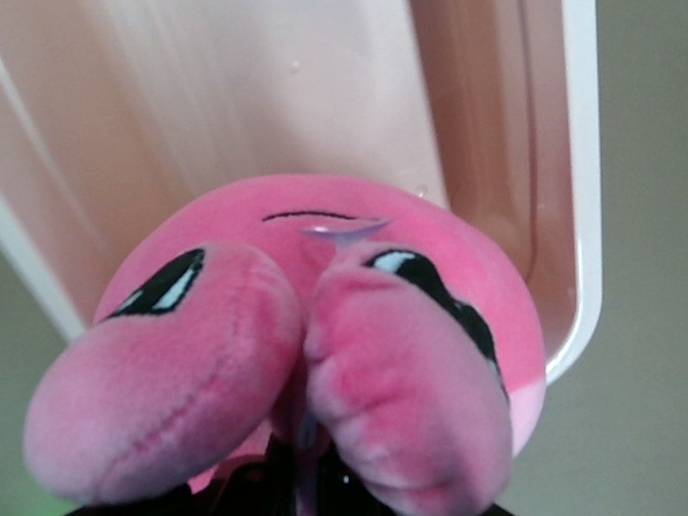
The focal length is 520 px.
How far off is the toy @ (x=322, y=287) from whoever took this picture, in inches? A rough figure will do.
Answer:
It's about 4 inches away.
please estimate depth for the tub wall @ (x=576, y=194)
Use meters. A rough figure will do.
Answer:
About 0.21 meters from the camera.
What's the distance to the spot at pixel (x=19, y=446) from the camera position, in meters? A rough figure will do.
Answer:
I'd say 0.46 meters.
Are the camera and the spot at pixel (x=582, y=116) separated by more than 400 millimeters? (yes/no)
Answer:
No
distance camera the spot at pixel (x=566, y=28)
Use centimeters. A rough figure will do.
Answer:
Looks like 18 centimeters.
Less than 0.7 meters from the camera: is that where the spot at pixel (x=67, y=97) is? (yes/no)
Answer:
Yes
